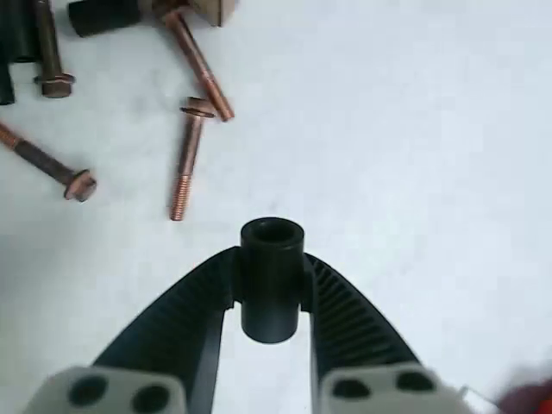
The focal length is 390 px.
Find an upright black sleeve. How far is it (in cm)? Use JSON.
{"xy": [272, 276], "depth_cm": 12.0}
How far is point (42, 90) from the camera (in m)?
0.210
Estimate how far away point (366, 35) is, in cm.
23.9
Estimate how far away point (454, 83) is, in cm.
25.1
